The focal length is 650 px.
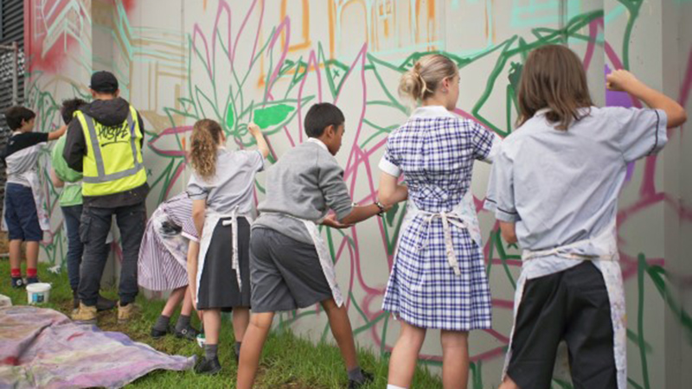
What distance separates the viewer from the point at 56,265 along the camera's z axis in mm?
7719

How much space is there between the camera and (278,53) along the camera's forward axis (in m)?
4.54

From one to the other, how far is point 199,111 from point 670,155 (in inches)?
146

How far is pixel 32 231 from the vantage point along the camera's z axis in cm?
654

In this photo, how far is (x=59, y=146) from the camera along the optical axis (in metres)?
5.58

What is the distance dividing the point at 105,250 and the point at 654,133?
13.8ft

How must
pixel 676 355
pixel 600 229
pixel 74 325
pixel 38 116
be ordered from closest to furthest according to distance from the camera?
pixel 600 229, pixel 676 355, pixel 74 325, pixel 38 116

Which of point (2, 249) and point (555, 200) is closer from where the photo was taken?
point (555, 200)

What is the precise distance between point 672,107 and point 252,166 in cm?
254

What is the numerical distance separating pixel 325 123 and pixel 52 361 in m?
2.25

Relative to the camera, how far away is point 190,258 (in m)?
4.15

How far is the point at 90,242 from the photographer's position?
5012 millimetres

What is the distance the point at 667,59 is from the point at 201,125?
8.37 ft

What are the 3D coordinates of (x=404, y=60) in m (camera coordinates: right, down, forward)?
(0.33, -0.76, 3.66)

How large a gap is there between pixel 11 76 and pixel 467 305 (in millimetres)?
8776

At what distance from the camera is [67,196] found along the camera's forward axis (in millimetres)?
5586

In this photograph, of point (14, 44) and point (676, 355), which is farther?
point (14, 44)

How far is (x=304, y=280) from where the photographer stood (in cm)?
326

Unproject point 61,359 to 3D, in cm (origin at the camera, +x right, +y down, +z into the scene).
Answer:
(-173, 100, 395)

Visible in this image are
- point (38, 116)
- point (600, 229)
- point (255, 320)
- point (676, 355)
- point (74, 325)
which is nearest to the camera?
point (600, 229)

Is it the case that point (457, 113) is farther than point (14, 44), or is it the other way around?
point (14, 44)

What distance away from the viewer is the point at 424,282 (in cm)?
266

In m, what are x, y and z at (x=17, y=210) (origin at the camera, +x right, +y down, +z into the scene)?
(-3.31, 0.16, 6.55)
